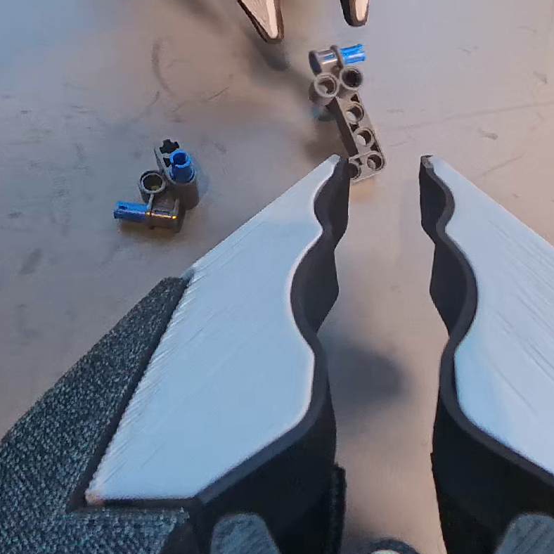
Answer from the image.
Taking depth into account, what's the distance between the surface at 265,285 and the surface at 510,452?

The real-world distance between the surface at 265,285 and the surface at 510,452 is approximately 1.8 inches.

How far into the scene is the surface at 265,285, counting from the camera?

Looking through the camera, the surface at 265,285 is about 3.8 inches away.

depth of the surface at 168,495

The surface at 168,495 lies at roughly 2.7 inches from the camera.

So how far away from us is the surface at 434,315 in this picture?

The z-distance from the camera to the surface at 434,315 is 6.4 inches.

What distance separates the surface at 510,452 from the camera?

Looking through the camera, the surface at 510,452 is about 2.6 inches away.

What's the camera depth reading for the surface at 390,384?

Measured from the camera, the surface at 390,384 is 6.2 inches away.

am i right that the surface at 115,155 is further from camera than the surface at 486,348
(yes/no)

Yes.

